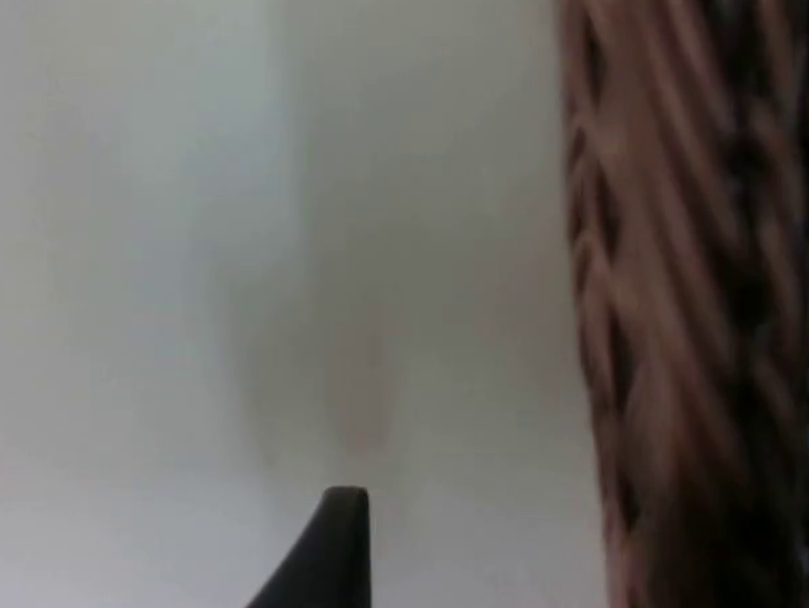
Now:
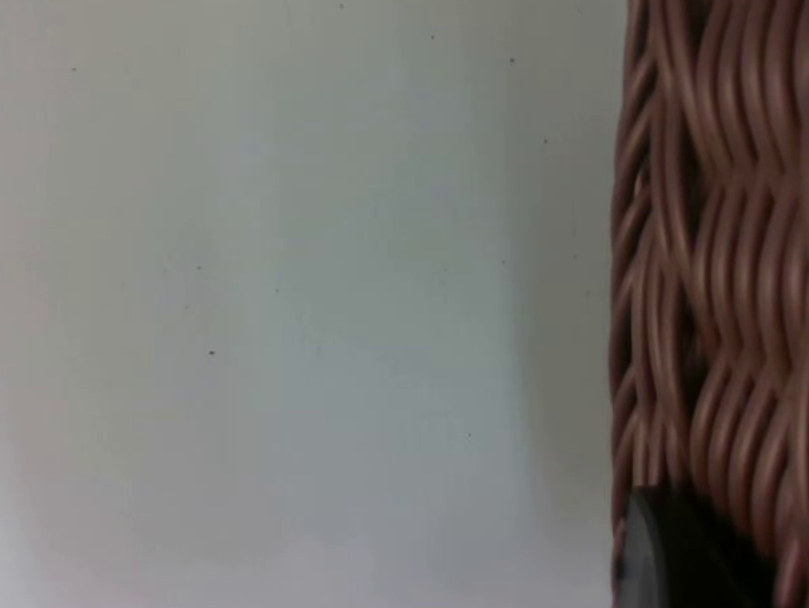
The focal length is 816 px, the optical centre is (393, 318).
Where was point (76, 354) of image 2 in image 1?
out of view
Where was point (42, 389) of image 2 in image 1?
out of view
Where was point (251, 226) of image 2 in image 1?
out of view
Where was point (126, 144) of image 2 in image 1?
out of view
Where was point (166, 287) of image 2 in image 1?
out of view
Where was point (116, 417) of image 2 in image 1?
out of view
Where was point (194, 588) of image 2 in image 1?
out of view
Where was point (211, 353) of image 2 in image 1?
out of view
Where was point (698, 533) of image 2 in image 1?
on the gripper
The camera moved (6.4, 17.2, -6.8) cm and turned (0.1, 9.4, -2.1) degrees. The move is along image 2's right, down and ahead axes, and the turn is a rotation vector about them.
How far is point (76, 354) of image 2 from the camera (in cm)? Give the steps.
In image 1: out of view, so can't triangulate
Depth ≈ 23.6 cm
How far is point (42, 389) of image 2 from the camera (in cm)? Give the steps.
In image 1: out of view, so can't triangulate
Depth ≈ 23.4 cm
